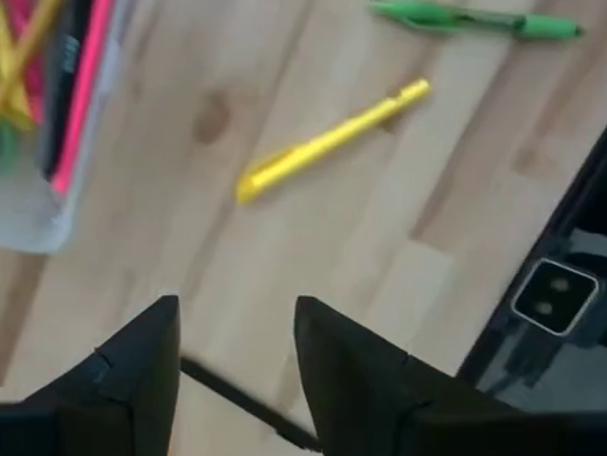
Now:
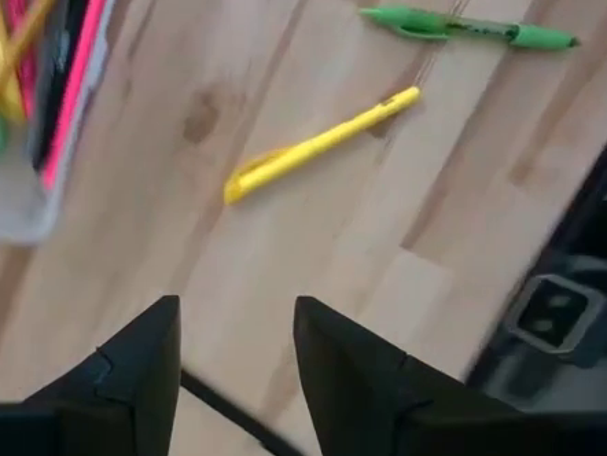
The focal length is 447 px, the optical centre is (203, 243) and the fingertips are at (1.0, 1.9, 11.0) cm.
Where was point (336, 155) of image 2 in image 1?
[347, 150]
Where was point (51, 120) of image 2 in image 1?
[61, 128]
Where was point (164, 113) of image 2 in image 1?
[175, 114]
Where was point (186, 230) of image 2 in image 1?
[199, 231]
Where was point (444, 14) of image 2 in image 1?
[452, 6]
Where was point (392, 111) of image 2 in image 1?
[402, 105]
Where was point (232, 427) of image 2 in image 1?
[248, 417]
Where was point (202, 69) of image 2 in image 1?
[213, 68]
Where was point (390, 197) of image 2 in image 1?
[399, 189]
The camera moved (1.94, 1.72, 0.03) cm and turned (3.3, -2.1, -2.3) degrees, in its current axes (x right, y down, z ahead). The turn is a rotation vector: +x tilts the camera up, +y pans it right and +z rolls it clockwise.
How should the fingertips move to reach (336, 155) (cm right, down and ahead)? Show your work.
Same point in image 1: (347, 150)
Lens distortion: small
With the camera's turn undone = (347, 150) rotated by (-3.3, 2.1, 2.3) degrees = (367, 182)
Shift in x = 367 - 336 = 31 px
Pixels from centre = 367 - 203 = 164 px
Depth = (focal length * move right - pixels from centre * move ahead) / shift = (447 * 1.94 - 164 * 0.03) / 31 = (867.18 - 4.92) / 31 = 862.26 / 31 = 27.8 cm
Right of the camera = (x - centre x) * depth / focal length = (336 - 203) * 27.8 / 447 = 8.3 cm
Down from the camera = (y - centre y) * depth / focal length = (155 - 243) * 27.8 / 447 = -5.5 cm
From the fingertips = (right, down, depth) - fingertips = (8.3, -5.5, 27.8) - (1.0, 1.9, 11.0) = (7.3, -7.4, 16.8) cm
Would the fingertips close on that exact spot? no
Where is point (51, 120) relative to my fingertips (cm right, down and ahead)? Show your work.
Same point in image 1: (61, 128)
Lens distortion: small
With the camera's turn undone = (61, 128) rotated by (-3.3, 2.1, 2.3) degrees = (85, 151)
Shift in x = 85 - 51 = 34 px
Pixels from centre = 85 - 203 = -118 px
Depth = (focal length * move right - pixels from centre * move ahead) / shift = (447 * 1.94 - (-118) * 0.03) / 34 = (867.18 - (-3.54)) / 34 = 870.72 / 34 = 25.6 cm
Right of the camera = (x - centre x) * depth / focal length = (51 - 203) * 25.6 / 447 = -8.7 cm
Down from the camera = (y - centre y) * depth / focal length = (120 - 243) * 25.6 / 447 = -7.0 cm
From the fingertips = (right, down, depth) - fingertips = (-8.7, -7.0, 25.6) - (1.0, 1.9, 11.0) = (-9.7, -8.9, 14.6) cm
Would the fingertips close on that exact spot? no
